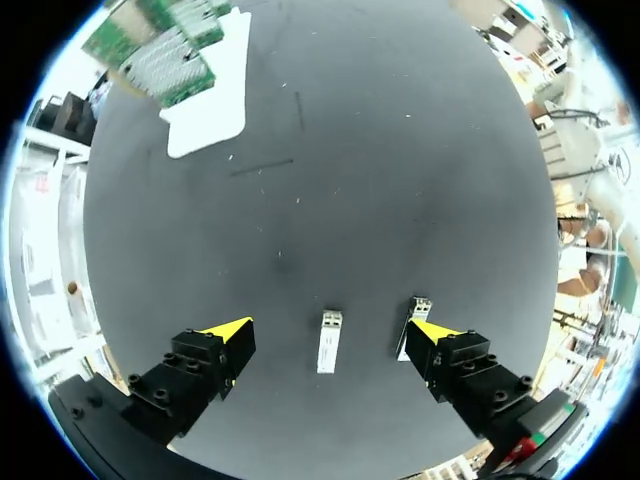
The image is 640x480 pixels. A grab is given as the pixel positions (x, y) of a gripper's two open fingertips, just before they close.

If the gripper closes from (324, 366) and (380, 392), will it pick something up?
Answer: No

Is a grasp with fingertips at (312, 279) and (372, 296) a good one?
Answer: No

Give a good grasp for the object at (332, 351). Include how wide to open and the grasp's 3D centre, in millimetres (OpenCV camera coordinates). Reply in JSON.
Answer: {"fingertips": [[305, 341], [350, 345]], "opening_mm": 36, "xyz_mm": [-1, 78, 152]}

